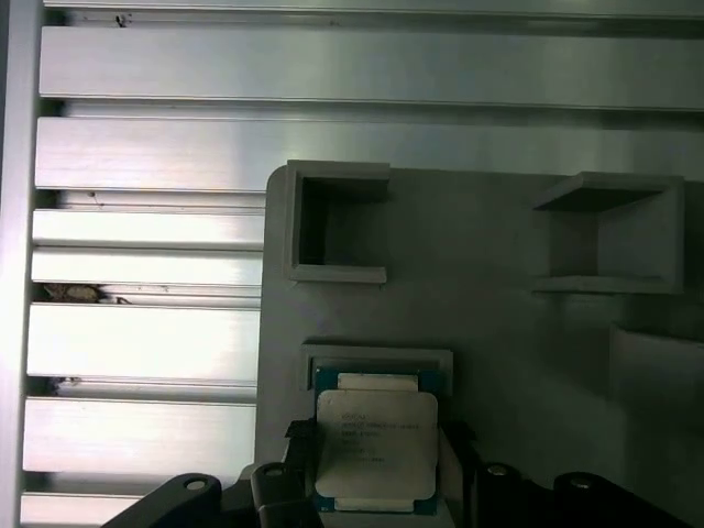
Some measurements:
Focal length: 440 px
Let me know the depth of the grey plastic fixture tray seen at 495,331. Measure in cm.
17.4 centimeters
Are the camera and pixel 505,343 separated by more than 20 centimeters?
Nope
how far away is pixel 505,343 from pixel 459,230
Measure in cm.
4.9 centimeters
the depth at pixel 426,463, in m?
0.148 meters
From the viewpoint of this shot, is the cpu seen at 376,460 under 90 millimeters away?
Nope
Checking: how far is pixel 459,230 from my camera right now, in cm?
17.5 centimeters
